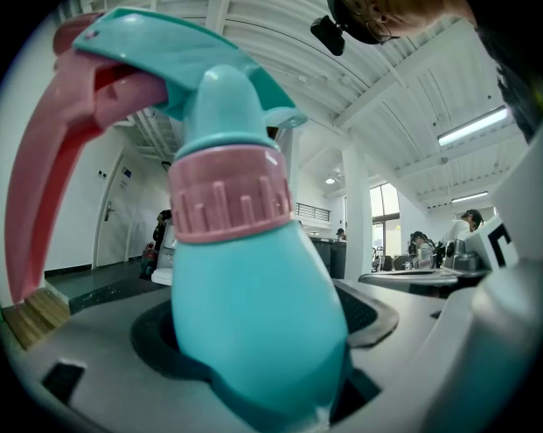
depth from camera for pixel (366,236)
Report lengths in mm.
It's 1262 mm away.
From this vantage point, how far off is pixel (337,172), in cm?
About 656.3 cm.
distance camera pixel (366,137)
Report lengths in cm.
166.5 cm.
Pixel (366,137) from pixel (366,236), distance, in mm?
Around 1636 mm.
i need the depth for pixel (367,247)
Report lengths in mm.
That's 1238 mm.
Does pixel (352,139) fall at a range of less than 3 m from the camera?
yes
